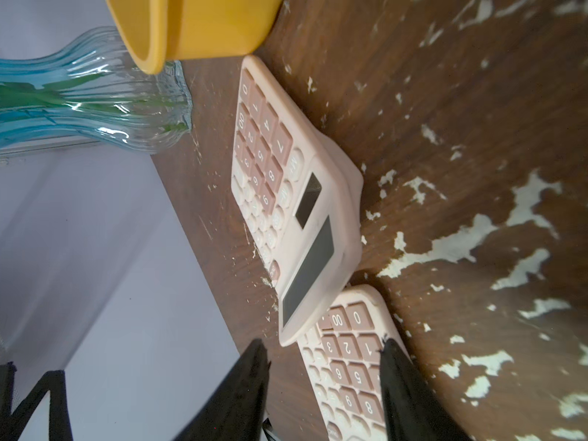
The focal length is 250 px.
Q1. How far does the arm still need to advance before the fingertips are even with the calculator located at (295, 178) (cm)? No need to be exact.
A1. about 6 cm

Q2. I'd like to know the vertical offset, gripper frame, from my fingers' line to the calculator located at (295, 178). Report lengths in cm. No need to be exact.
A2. 5 cm up

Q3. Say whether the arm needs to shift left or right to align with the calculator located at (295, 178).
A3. left

